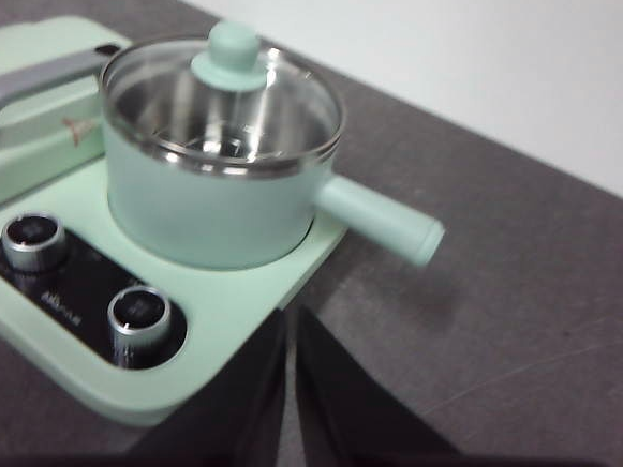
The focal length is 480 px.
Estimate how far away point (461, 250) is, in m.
0.468
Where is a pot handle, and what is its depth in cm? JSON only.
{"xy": [379, 220], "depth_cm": 29.8}
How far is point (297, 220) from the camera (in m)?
0.321
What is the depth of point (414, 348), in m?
0.370
